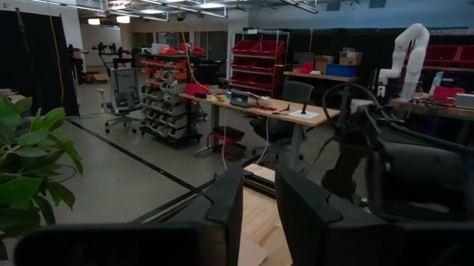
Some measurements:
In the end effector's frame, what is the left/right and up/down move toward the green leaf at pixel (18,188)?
Go 8.5 inches to the left and 2.7 inches down.
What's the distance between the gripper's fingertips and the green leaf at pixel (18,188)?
Close to 9.6 inches.
